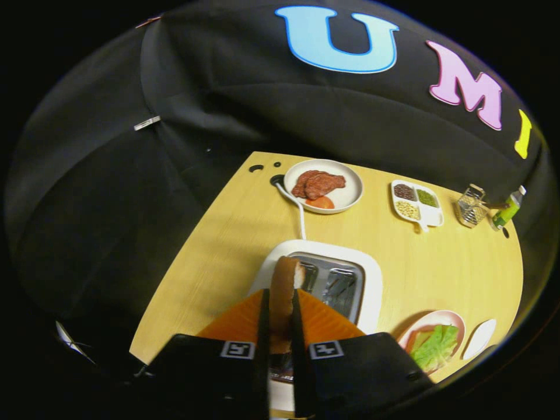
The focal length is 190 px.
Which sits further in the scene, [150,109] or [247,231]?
[150,109]

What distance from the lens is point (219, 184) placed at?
841mm

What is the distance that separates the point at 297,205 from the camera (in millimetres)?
429

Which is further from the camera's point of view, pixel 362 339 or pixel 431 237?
pixel 431 237

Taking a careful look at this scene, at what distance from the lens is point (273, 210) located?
17.58 inches

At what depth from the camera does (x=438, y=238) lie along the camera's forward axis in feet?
1.12

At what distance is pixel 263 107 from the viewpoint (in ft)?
1.70

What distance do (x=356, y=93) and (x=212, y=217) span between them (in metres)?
0.54

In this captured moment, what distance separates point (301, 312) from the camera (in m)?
0.10

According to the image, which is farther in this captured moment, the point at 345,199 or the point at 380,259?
the point at 345,199

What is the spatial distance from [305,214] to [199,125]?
54.4cm

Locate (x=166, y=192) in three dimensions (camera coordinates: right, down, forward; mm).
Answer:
(-457, -87, 674)

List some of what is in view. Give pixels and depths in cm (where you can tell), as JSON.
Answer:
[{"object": "greens", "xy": [435, 345]}, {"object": "toaster", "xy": [366, 279], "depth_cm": 15.6}]

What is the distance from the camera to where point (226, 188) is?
0.52 meters

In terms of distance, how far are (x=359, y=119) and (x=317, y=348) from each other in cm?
58.8

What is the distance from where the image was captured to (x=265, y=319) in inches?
3.70

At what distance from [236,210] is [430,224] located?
48.3cm

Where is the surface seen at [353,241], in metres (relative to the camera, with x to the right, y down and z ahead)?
(0.152, 0.073, 0.368)
